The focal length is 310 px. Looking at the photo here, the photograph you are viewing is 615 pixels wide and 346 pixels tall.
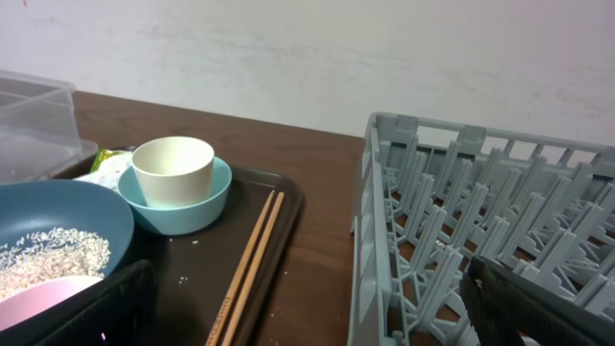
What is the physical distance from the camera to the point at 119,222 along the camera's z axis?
0.964 feet

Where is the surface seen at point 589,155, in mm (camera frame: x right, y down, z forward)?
(408, -23, 442)

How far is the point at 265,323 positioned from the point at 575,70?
0.60 meters

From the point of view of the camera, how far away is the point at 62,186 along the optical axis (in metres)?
0.31

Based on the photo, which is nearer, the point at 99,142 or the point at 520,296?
the point at 520,296

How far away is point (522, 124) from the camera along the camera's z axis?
0.55m

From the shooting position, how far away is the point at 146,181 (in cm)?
28.0

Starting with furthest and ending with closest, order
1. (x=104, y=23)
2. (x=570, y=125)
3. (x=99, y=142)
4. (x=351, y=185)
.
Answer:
(x=104, y=23) → (x=570, y=125) → (x=99, y=142) → (x=351, y=185)

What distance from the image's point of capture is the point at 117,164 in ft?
1.21

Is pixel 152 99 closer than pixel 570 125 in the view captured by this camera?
No

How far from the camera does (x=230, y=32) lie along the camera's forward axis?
0.57 metres

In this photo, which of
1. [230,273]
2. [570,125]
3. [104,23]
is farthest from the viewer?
[104,23]

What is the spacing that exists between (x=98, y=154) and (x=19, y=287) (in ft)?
0.64

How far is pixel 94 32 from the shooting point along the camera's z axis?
2.024 feet

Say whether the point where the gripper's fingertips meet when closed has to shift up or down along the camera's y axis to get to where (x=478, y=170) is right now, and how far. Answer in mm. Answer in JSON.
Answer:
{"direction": "up", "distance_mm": 36}

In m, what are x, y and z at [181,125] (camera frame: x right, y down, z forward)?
(-0.230, -0.086, 0.579)

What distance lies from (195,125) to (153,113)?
99mm

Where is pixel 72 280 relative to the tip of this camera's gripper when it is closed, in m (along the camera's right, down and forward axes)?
(-0.128, 0.025, 0.075)

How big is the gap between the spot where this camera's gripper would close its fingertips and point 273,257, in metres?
0.23

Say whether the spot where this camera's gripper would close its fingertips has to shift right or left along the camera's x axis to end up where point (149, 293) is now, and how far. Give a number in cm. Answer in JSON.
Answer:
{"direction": "left", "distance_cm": 4.6}

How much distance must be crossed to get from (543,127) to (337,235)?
45.2 centimetres

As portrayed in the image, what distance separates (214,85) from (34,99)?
0.31m

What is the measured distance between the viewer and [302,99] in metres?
0.60

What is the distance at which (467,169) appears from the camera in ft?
1.36

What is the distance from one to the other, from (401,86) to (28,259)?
55.7 centimetres

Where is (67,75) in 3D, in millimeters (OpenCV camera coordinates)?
(-517, -210, 673)

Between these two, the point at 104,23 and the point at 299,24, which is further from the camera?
the point at 104,23
